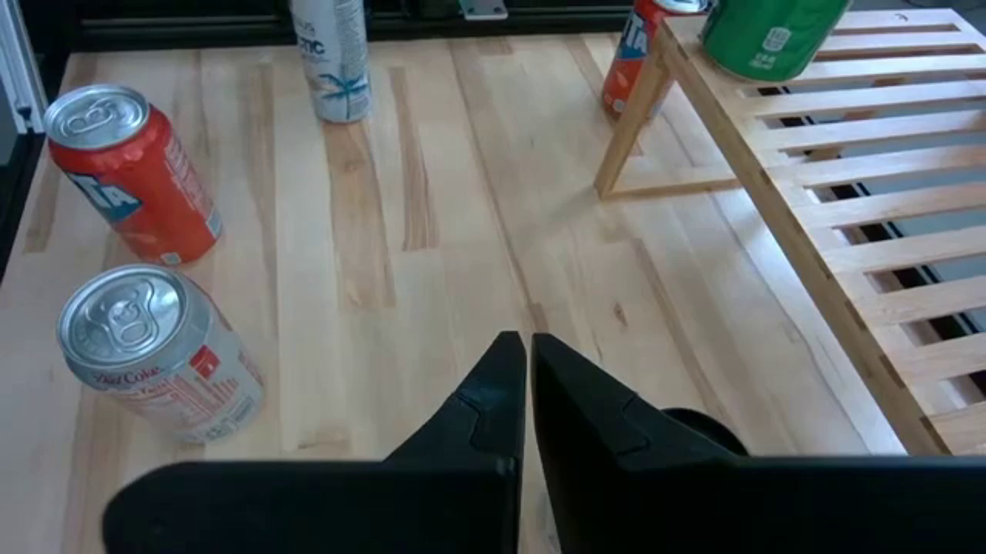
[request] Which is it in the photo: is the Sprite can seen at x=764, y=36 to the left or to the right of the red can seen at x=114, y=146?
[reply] right
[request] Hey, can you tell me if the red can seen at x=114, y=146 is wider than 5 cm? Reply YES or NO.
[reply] YES
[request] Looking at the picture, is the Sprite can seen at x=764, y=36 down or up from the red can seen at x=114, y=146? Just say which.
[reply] up
